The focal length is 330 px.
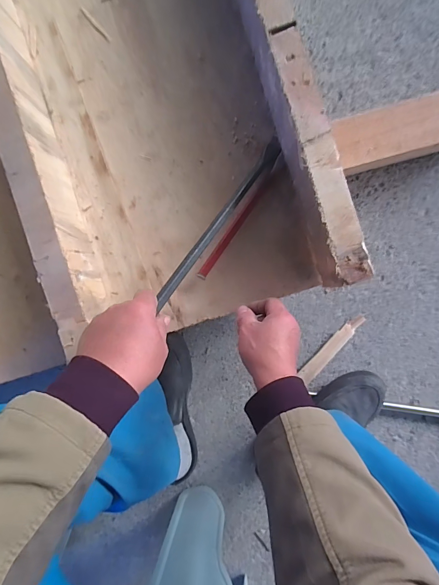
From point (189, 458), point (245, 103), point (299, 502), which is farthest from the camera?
point (189, 458)

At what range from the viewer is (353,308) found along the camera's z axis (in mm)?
621

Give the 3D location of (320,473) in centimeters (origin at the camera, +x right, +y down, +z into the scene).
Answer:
(9.1, 16.3, 30.1)

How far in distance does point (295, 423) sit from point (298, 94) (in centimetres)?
38.3

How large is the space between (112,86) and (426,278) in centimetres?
62.5

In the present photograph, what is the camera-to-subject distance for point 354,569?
255 mm

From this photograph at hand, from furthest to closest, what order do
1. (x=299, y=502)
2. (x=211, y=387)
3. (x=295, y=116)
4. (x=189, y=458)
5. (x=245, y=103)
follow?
(x=211, y=387), (x=189, y=458), (x=245, y=103), (x=295, y=116), (x=299, y=502)

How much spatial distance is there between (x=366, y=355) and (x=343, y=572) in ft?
1.397

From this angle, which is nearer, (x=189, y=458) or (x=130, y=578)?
(x=189, y=458)

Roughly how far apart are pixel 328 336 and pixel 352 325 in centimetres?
4.9

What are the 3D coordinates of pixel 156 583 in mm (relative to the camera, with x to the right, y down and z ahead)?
(-94, 434, 499)

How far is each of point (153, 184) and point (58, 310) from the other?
0.774ft

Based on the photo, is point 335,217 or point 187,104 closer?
point 335,217

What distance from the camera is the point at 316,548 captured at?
0.877 ft

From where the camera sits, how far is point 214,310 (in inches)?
20.80

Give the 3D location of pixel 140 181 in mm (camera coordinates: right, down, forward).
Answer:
(-123, -173, 521)

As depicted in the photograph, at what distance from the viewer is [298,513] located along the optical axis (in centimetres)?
29.0

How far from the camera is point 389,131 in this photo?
512 millimetres

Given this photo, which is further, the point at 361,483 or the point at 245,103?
the point at 245,103

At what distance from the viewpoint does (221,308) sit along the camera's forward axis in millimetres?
529

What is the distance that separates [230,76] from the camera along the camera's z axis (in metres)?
0.513

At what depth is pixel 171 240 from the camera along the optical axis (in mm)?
518

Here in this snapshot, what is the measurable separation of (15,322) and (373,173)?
0.651 meters
